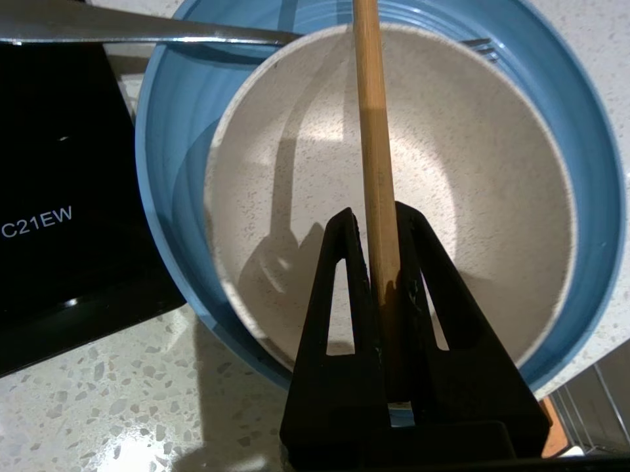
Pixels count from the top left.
The real-world distance between the spot at pixel (583,255) and the spot at pixel (438,210) is approximately 66 millimeters.
The direct distance between the spot at pixel (298,176) and the spot at pixel (473,228) works out to 78 millimeters.
The distance between the camera and the spot at pixel (190,61) comes out to 164 millimeters.
In camera coordinates, the spot at pixel (193,273) has a depth of 147 millimeters.
